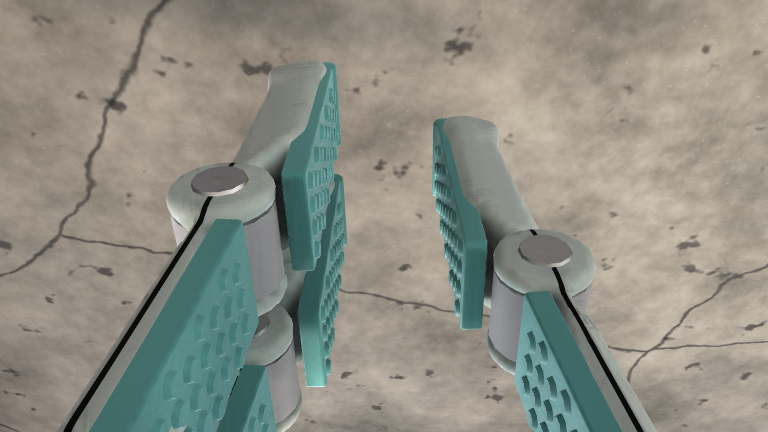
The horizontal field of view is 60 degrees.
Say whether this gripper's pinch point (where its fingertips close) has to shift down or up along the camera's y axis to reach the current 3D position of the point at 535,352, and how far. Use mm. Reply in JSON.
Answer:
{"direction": "down", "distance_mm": 22}

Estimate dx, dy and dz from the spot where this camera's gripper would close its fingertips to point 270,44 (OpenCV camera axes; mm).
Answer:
(-214, -318, 1114)

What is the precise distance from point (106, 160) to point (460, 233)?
146.4 cm

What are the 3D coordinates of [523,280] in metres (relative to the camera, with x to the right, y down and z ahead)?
(0.020, 0.009, 0.094)

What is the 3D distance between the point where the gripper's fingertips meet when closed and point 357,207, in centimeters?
139.8

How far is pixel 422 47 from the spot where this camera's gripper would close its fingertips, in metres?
1.165

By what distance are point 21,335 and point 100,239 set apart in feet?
1.642

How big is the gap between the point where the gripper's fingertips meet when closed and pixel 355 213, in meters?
1.411

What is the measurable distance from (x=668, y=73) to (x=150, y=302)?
1.381 metres

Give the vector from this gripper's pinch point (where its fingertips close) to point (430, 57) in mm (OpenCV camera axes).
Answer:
(88, -298, 1134)

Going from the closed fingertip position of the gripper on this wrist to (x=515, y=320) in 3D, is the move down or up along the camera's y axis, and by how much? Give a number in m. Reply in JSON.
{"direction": "down", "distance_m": 0.019}

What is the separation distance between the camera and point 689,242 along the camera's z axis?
1612 mm

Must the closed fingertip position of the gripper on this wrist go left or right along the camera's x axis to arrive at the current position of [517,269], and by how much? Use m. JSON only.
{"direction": "right", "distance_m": 0.018}

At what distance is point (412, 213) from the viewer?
60.74 inches

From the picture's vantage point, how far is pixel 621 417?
7.3cm

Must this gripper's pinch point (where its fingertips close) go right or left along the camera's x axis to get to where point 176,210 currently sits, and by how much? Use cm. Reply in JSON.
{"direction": "left", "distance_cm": 2.8}

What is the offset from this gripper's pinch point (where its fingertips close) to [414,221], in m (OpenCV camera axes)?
(0.071, 0.017, 1.427)

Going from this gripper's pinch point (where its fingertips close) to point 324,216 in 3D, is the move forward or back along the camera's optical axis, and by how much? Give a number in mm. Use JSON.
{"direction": "back", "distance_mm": 20}

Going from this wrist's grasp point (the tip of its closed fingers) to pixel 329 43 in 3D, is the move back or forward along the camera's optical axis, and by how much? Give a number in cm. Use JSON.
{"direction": "forward", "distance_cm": 111.3}

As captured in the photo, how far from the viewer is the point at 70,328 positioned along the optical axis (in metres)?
1.832
